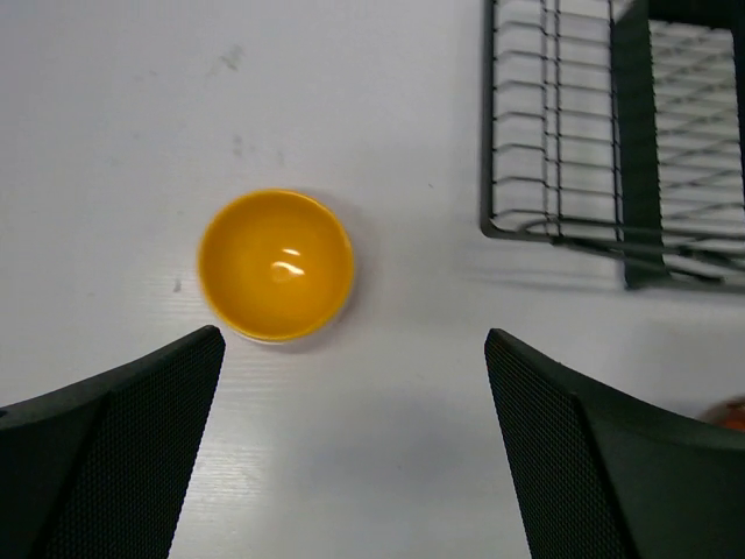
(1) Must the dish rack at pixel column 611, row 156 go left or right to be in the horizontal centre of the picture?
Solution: Left.
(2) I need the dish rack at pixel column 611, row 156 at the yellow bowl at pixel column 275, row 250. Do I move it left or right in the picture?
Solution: Left.
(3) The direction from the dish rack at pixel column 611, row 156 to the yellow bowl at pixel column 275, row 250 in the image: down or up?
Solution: Down.
